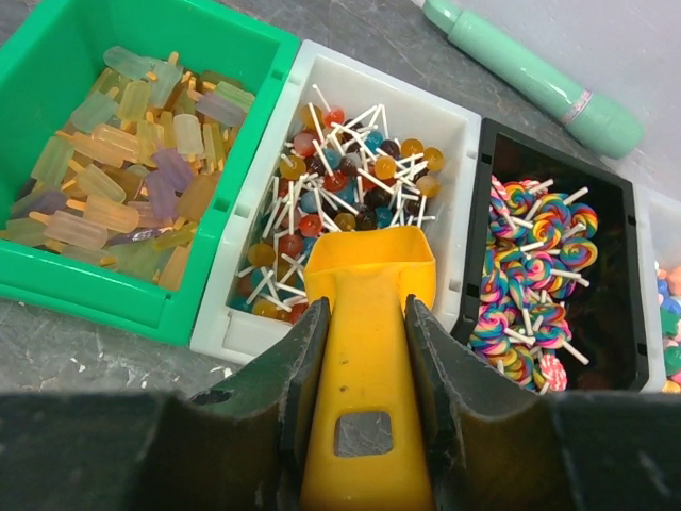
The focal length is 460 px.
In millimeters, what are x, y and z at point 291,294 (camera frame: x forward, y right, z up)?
(264, -27, -22)

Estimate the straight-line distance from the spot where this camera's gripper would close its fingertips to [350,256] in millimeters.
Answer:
43

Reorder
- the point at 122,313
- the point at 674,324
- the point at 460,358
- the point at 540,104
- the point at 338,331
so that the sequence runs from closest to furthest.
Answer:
the point at 460,358
the point at 338,331
the point at 122,313
the point at 674,324
the point at 540,104

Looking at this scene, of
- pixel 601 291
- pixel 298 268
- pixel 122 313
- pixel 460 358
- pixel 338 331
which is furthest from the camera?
pixel 601 291

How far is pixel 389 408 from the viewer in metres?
0.096

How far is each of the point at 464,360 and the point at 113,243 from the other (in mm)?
221

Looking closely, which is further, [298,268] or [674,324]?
[674,324]

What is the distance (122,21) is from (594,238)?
330 mm

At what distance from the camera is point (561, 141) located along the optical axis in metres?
0.419

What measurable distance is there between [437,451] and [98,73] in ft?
0.986

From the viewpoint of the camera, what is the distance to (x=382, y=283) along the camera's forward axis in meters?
0.156

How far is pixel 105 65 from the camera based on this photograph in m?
0.288

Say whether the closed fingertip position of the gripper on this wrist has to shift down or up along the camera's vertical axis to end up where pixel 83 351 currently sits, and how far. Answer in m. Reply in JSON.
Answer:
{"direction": "down", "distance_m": 0.033}

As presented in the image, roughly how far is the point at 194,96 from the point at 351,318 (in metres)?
0.211

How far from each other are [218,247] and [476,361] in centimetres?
14.6

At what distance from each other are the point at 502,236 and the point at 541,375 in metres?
0.092

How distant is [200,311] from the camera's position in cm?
22.5

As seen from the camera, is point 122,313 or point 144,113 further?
point 144,113

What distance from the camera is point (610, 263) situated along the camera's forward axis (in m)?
0.289

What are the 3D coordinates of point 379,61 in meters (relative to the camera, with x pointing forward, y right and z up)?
(0.396, 0.034, 0.168)

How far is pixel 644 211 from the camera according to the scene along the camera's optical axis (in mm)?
294

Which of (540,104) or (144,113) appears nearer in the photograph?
(144,113)

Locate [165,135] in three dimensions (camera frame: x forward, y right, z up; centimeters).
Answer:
(28.0, -10.3, 7.1)

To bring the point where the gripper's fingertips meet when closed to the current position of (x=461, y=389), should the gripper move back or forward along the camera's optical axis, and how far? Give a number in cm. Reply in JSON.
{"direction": "back", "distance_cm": 7.1}

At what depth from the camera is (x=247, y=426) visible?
4.8 centimetres

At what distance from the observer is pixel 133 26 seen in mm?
277

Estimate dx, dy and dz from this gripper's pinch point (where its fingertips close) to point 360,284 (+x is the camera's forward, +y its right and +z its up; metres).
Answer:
(0.007, -0.003, 0.007)
